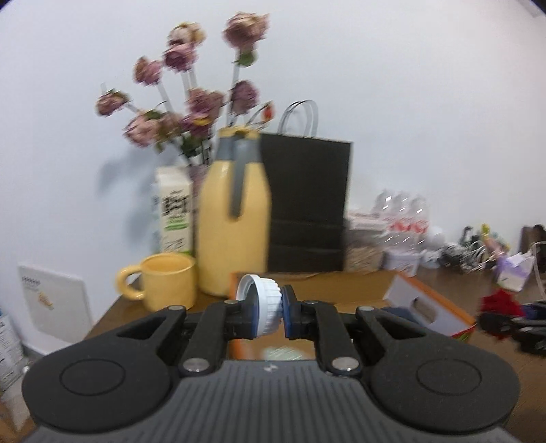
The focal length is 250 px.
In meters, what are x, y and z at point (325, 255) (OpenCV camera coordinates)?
(0.131, 0.067, 0.603)

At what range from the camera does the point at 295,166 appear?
0.57 m

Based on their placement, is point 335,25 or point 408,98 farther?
point 408,98

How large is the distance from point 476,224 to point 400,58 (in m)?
0.67

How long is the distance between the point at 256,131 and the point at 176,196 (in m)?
0.21

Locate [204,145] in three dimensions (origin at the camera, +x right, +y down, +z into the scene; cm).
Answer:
(-14.7, -18.0, 52.8)

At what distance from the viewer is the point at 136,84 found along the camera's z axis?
58.4 centimetres

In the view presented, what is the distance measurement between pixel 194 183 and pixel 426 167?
68.8 cm

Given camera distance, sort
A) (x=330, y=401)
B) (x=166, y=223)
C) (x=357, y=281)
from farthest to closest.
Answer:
(x=166, y=223) → (x=357, y=281) → (x=330, y=401)

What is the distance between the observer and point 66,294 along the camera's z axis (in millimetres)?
705

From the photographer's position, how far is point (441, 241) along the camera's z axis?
2.213 feet

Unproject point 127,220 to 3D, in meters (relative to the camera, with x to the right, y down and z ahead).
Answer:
(-0.428, -0.021, 0.675)

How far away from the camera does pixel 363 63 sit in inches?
23.82

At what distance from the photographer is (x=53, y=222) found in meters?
0.65

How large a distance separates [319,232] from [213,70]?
521 mm

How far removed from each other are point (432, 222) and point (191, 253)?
74.9 cm

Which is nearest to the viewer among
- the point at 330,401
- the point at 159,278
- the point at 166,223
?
the point at 330,401

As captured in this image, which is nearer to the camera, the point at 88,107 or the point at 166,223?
the point at 166,223

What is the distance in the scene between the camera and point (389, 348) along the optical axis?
2.44 inches

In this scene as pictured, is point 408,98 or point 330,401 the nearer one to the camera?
point 330,401

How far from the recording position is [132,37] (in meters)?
0.54

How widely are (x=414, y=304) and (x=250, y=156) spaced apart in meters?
0.40

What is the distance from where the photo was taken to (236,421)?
0.04 m
